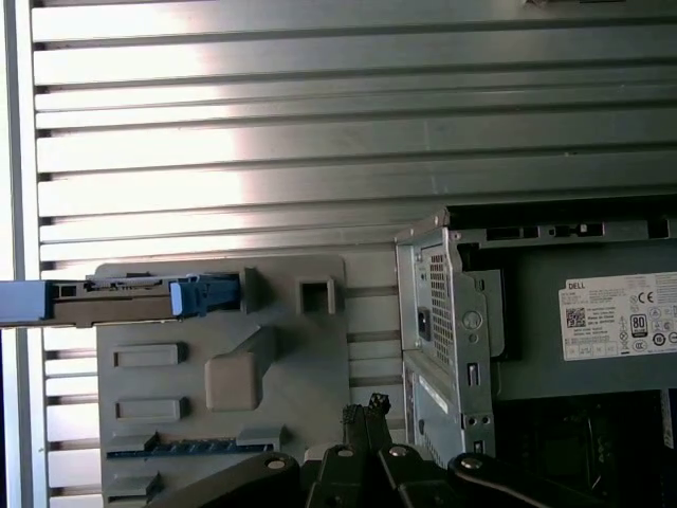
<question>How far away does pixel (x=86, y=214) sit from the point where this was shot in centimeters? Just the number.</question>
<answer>36.9</answer>
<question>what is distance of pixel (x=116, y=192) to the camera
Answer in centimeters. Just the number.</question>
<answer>37.0</answer>
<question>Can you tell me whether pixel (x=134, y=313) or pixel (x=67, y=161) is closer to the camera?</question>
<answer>pixel (x=134, y=313)</answer>
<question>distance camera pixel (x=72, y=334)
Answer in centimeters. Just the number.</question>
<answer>36.5</answer>
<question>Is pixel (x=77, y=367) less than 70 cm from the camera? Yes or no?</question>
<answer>Yes.</answer>
